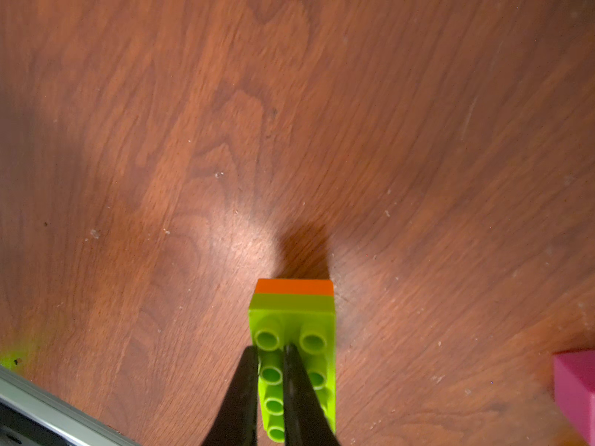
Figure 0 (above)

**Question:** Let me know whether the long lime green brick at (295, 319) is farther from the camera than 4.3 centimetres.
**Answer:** Yes

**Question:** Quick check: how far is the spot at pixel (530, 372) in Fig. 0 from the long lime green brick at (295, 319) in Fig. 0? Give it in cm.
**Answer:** 13.1 centimetres

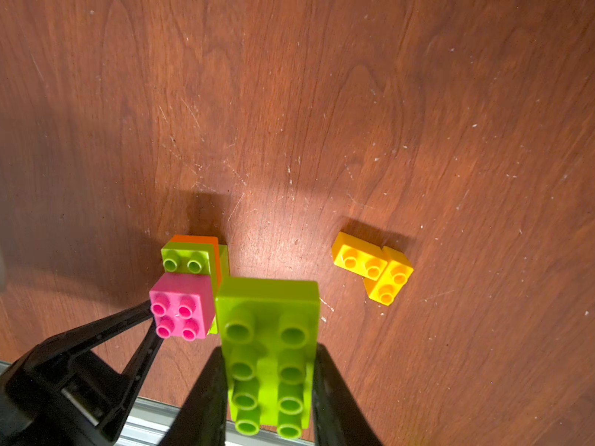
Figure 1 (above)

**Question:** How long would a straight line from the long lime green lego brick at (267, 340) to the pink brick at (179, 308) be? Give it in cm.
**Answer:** 9.1 centimetres

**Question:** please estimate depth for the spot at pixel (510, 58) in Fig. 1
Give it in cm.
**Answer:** 14.5 centimetres

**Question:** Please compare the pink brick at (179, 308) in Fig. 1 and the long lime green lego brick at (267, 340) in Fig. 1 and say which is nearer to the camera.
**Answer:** The long lime green lego brick

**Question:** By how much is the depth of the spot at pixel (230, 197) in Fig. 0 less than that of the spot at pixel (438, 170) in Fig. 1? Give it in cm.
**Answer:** 5.1 centimetres

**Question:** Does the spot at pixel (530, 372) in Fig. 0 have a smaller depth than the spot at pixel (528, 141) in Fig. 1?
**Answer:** Yes

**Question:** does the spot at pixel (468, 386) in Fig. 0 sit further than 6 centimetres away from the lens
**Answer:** Yes

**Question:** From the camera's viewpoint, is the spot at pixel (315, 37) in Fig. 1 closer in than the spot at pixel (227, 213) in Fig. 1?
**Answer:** Yes

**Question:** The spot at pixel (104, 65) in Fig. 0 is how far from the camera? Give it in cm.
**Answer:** 9.9 centimetres

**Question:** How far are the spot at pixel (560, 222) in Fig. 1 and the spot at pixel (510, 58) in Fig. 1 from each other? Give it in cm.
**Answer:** 10.4 centimetres

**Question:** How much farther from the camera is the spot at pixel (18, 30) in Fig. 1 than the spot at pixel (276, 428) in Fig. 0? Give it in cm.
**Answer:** 3.2 centimetres

